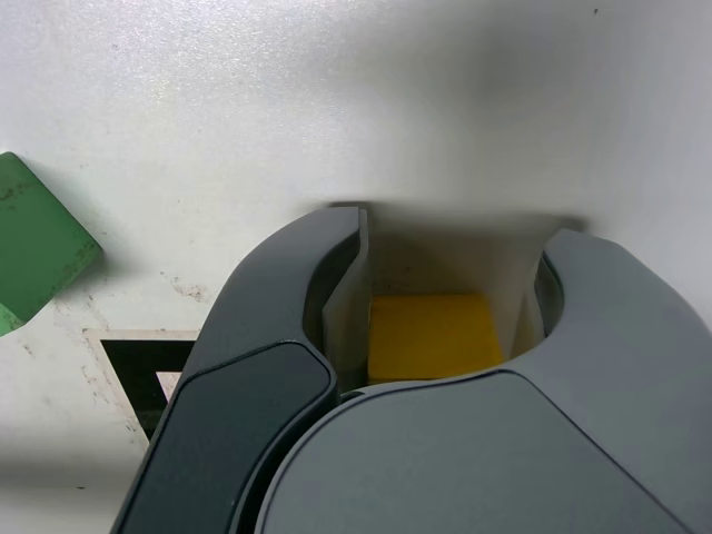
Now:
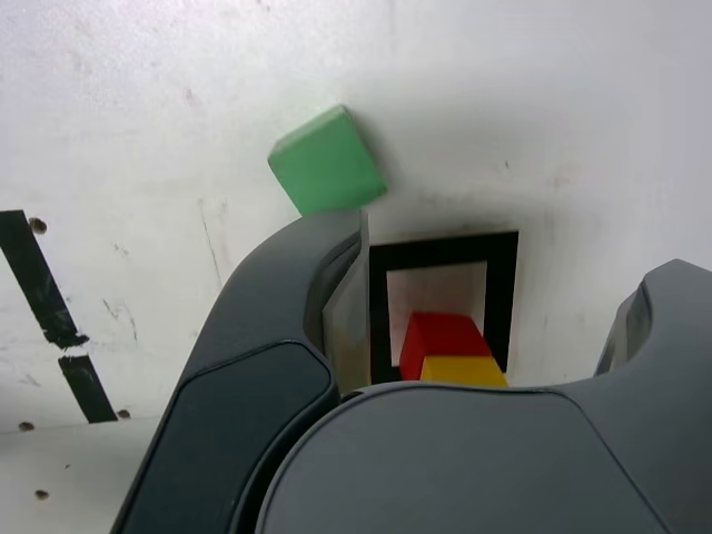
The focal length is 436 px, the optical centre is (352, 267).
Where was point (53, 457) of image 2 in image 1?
out of view
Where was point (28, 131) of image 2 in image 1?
out of view
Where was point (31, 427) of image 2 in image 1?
out of view
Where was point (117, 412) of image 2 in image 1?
out of view
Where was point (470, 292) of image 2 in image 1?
hidden
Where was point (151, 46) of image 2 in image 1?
out of view
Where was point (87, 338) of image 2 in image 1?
out of view
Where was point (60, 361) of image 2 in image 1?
out of view
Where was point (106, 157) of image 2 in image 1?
out of view
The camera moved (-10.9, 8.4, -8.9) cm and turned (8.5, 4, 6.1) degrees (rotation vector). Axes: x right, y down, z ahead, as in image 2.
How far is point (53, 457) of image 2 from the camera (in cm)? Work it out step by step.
Match in image 1: out of view, so can't triangulate
Depth by eye ≈ 29.9 cm
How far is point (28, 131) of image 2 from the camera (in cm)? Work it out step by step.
Match in image 1: out of view, so can't triangulate
Depth by eye ≈ 21.1 cm
